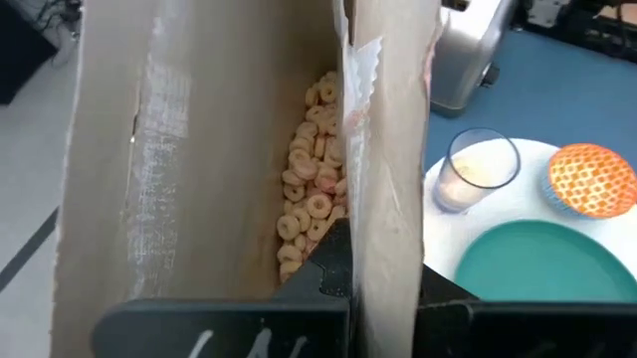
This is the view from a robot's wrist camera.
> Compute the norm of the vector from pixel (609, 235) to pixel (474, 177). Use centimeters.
25.8 cm
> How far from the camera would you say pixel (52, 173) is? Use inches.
63.5 in
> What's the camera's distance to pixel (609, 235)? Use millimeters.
491 mm
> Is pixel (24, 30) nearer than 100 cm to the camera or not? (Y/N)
N
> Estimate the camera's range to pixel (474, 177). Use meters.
0.436 m
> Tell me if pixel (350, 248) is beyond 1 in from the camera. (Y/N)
Y
